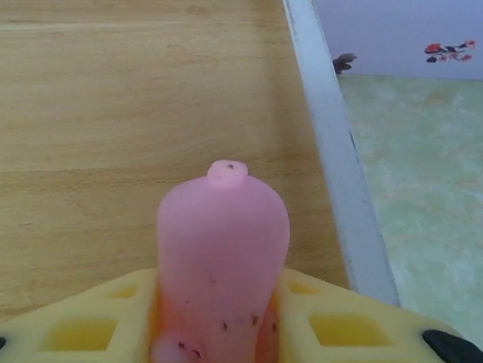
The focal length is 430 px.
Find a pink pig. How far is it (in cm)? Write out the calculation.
Position in the image: (222, 221)
Edge pixels: (159, 270), (279, 275)
Apparent size = sqrt((279 - 159)^2 + (275 - 270)^2) = 120 px
Physical size ≈ 2.2 cm
Distance from the camera = focal length * physical size / apparent size = 430 * 2.2 / 120 = 7.9 cm
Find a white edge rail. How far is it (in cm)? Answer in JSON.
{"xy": [369, 273], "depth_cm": 11.0}
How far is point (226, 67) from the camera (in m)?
0.18
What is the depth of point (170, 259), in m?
0.08
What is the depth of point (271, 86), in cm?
17.2
